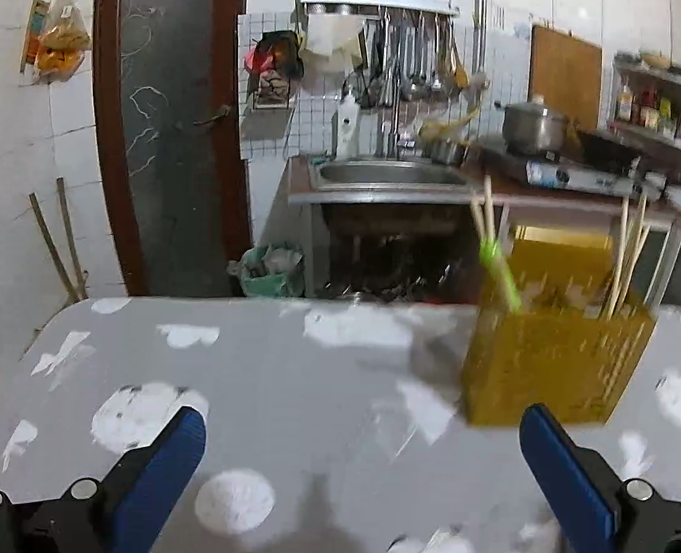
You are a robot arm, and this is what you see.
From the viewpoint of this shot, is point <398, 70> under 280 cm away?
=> yes
